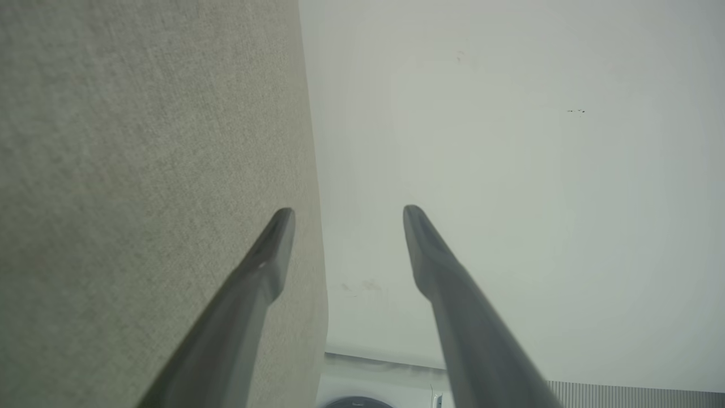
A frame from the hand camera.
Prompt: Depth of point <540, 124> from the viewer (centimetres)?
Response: Depth: 58.9 cm.

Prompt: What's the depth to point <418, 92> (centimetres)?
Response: I'd say 58.0 cm.

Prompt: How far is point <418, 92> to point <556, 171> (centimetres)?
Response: Around 38.3 cm.

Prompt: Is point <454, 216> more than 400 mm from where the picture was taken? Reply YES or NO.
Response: YES.

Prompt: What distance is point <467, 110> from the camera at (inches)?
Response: 23.2 in.

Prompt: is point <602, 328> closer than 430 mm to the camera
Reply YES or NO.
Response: NO.

